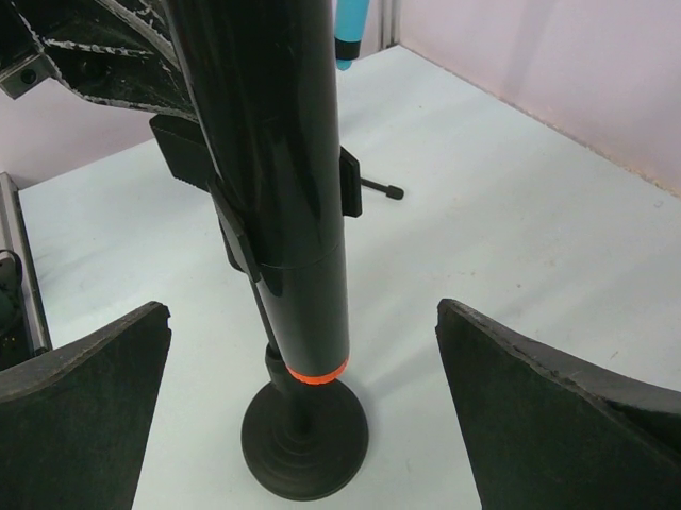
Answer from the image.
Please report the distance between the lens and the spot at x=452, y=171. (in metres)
0.623

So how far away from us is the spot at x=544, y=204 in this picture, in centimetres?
57.6

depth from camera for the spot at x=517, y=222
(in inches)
21.9

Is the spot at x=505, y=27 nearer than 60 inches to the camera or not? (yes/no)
yes

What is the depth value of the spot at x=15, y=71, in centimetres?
16.1

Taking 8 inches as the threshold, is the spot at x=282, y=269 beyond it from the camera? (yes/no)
no

